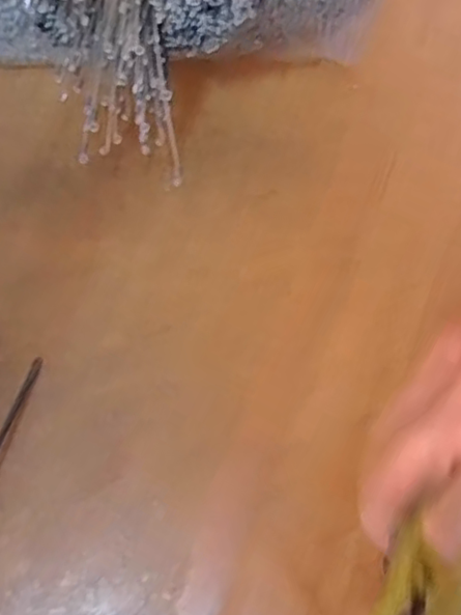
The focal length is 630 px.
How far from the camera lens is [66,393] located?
285mm

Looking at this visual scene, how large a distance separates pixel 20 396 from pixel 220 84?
185mm

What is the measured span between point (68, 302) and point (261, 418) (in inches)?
4.16

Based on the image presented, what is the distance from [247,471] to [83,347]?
9.3cm

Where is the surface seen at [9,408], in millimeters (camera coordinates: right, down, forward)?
(-98, 45, 283)

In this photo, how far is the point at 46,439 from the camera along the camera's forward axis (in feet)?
0.91

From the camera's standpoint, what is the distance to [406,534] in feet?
0.68

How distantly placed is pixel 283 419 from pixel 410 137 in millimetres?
160

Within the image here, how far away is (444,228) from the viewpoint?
0.30m

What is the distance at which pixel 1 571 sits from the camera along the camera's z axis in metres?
0.26

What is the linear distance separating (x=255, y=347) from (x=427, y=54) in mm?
185

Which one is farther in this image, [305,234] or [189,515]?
[305,234]

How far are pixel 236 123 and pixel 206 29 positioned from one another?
0.190 feet

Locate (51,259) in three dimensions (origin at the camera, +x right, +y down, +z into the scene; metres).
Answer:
(-0.086, -0.023, 0.306)

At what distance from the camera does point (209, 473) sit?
272mm

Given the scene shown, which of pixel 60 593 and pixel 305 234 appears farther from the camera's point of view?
pixel 305 234

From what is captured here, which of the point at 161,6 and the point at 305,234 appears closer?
the point at 161,6

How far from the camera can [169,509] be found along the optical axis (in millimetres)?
268

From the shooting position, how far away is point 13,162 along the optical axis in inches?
12.87

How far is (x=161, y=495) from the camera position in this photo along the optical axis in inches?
10.62

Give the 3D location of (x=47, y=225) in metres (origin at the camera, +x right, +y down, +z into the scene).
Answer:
(-0.090, -0.040, 0.312)
